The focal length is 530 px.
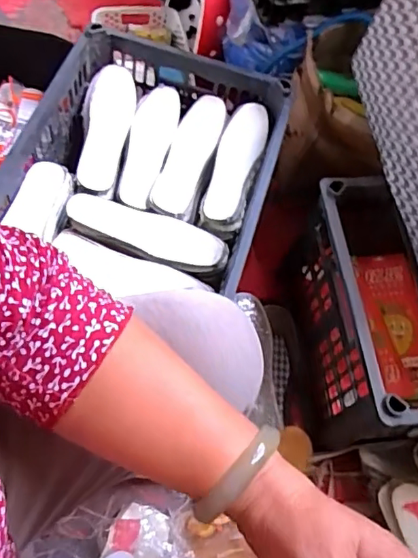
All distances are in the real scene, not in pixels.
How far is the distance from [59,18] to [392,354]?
1.076m

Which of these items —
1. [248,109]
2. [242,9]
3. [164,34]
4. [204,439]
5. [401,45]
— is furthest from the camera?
[164,34]

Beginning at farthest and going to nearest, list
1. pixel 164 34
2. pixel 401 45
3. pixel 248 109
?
1. pixel 164 34
2. pixel 248 109
3. pixel 401 45

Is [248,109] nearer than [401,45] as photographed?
No

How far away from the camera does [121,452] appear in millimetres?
333

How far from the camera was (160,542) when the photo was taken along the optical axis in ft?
2.418

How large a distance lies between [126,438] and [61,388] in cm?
5.1

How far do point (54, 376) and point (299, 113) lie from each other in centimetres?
74.6

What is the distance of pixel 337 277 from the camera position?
2.454 ft

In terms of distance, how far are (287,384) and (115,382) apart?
57.8cm

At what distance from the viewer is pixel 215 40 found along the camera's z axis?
1.099 m

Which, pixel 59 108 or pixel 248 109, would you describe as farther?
pixel 248 109

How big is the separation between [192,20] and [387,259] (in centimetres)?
72.3

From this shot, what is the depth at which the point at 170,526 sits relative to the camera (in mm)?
757

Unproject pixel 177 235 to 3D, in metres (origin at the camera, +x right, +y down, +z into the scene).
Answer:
(-0.049, -0.063, 0.766)

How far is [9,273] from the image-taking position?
1.029 feet

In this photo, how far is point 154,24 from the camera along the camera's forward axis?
1168 mm

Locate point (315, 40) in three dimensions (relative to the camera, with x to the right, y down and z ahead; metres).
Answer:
(0.173, -0.394, 0.894)

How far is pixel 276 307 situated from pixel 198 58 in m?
0.423

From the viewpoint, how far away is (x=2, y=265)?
30.9 centimetres

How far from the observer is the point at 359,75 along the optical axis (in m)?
0.791

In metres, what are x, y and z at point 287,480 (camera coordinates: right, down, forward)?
(0.045, 0.117, 0.316)

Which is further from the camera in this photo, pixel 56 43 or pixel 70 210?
pixel 56 43
